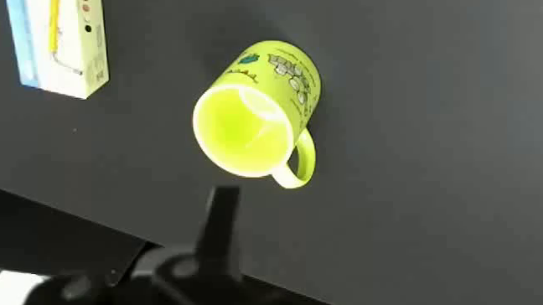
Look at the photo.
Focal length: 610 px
What's the minimum gripper opening that fits around the cup?
[A] 9.6 cm
[B] 2.2 cm
[C] 4.6 cm
-> A
